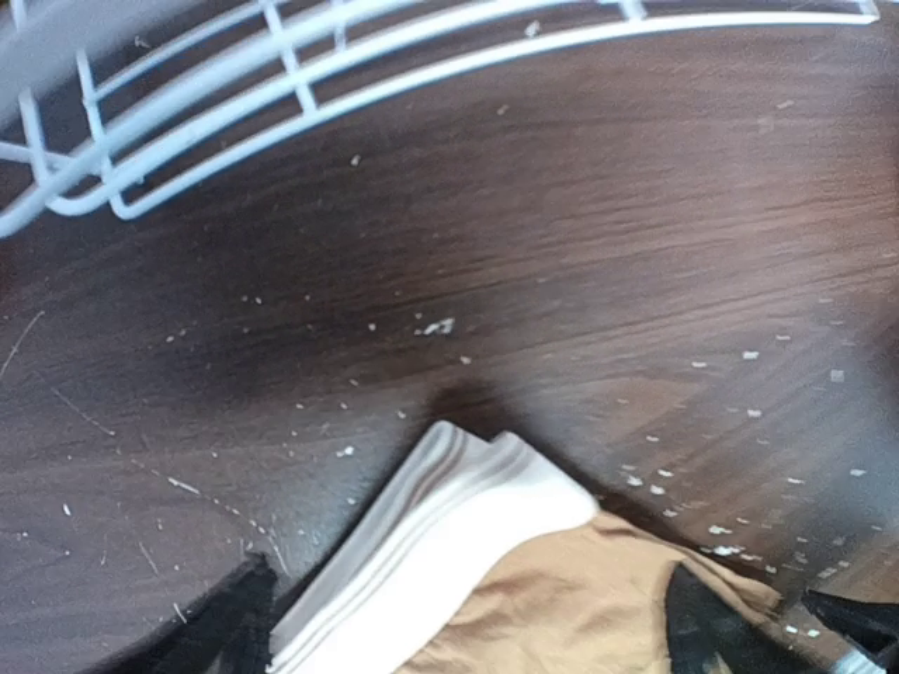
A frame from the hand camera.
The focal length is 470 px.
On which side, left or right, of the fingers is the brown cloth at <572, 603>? Right.
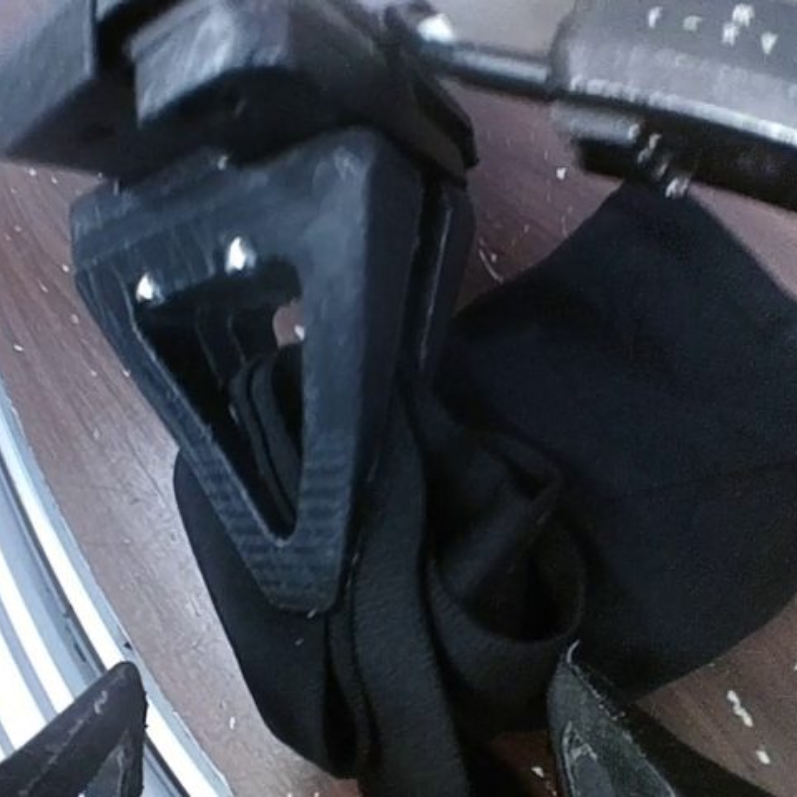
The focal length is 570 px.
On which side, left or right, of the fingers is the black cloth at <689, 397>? Right.
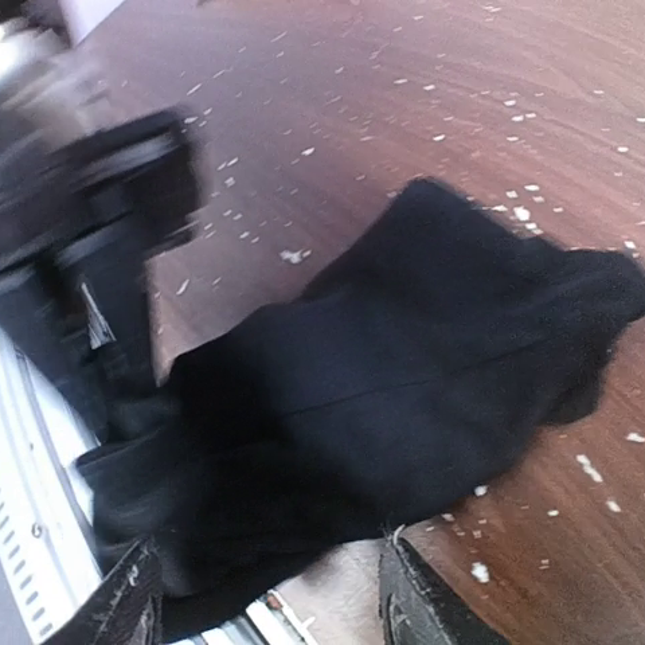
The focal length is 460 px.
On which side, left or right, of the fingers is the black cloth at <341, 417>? Right.
